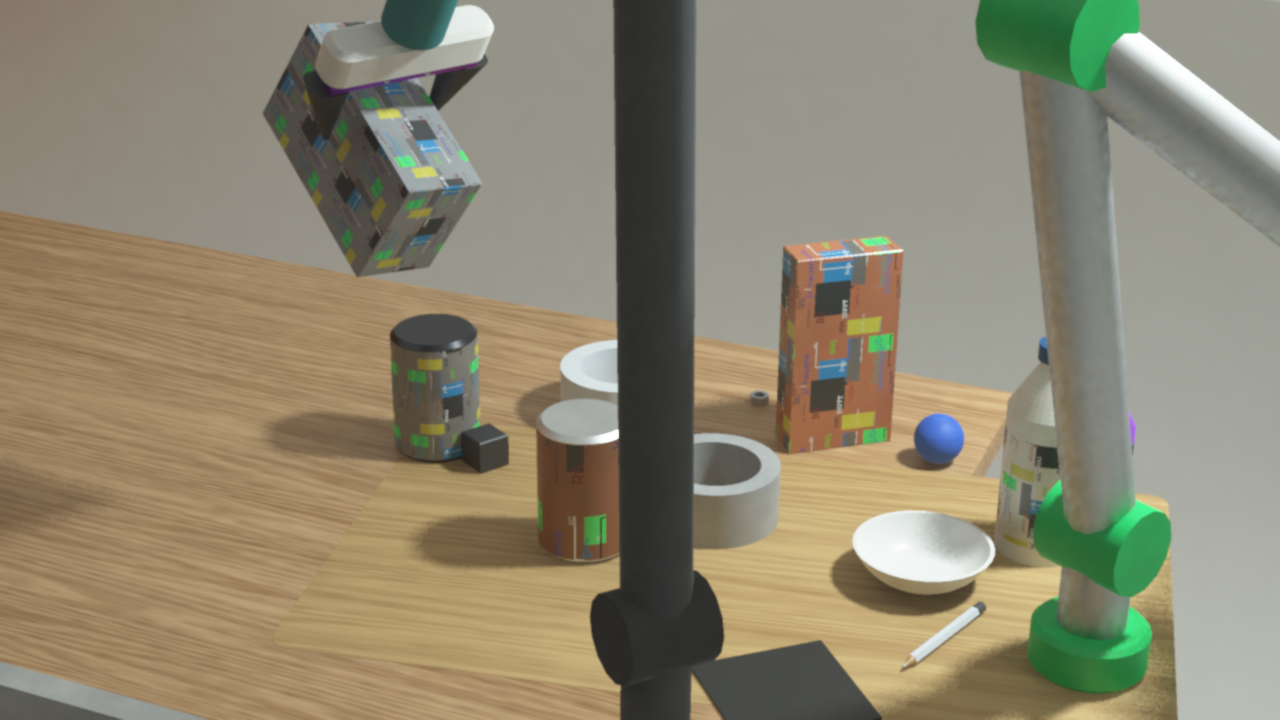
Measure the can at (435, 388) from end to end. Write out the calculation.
Actual size: about 12.5 cm
Edge pixels: (432, 314), (438, 462)
Size in pixels = sqrt((438 - 432)^2 + (462 - 314)^2) = 148 px
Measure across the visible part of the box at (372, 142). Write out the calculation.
Actual size: about 11.8 cm
Edge pixels: (303, 184), (434, 106)
Size in pixels = sqrt((434 - 303)^2 + (184 - 106)^2) = 152 px
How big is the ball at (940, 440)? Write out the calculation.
Actual size: about 4.2 cm
Edge pixels: (921, 421), (956, 456)
Size in pixels = sqrt((956 - 921)^2 + (456 - 421)^2) = 49 px
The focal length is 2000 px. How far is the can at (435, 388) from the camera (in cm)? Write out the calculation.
Distance = focal length * actual size / size in pixels = 2000 * 12.5 / 148 = 168.9 cm
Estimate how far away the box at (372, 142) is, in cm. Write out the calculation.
Distance = focal length * actual size / size in pixels = 2000 * 11.8 / 152 = 155.3 cm
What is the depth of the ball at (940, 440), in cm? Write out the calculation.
Distance = focal length * actual size / size in pixels = 2000 * 4.2 / 49 = 171.4 cm
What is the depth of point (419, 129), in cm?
147.3
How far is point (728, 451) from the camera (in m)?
1.63
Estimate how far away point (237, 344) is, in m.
1.92
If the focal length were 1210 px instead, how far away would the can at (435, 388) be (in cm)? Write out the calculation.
Distance = focal length * actual size / size in pixels = 1210 * 12.5 / 148 = 102.2 cm
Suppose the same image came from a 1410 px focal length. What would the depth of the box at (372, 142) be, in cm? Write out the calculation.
Distance = focal length * actual size / size in pixels = 1410 * 11.8 / 152 = 109.5 cm
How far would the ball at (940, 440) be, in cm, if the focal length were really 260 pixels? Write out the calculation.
Distance = focal length * actual size / size in pixels = 260 * 4.2 / 49 = 22.3 cm
